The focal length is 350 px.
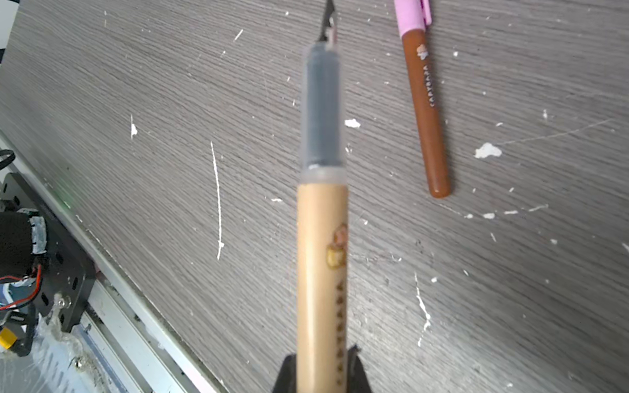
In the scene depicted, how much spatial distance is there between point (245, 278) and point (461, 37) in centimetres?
18.3

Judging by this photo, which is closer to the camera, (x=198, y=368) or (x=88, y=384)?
(x=198, y=368)

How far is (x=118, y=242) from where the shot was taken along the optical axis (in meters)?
0.301

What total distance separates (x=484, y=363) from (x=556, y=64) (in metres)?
0.129

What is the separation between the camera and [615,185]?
13.7 centimetres

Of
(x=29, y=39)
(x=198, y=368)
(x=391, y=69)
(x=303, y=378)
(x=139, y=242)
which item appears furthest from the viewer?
(x=29, y=39)

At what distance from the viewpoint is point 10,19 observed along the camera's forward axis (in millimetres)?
498

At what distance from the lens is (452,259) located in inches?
6.55

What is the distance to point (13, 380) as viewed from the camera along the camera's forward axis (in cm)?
36.2

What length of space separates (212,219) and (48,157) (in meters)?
0.254

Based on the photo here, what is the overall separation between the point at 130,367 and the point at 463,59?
30.8 cm

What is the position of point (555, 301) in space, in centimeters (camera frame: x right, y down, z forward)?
(10.1, 4.1, 14.6)

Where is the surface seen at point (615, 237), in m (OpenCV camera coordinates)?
(0.120, 0.015, 0.136)

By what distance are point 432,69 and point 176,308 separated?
230 mm

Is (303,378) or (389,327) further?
(389,327)

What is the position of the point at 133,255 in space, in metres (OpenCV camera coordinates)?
(-0.147, 0.044, 0.290)

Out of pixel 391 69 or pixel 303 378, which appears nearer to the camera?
pixel 303 378

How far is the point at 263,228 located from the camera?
22.4cm

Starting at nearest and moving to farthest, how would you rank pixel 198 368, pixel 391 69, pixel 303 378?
pixel 303 378 < pixel 391 69 < pixel 198 368

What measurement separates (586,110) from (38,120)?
0.499m

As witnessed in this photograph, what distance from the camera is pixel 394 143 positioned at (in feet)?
0.603

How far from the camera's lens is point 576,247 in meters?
0.143

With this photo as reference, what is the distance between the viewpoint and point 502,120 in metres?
0.158
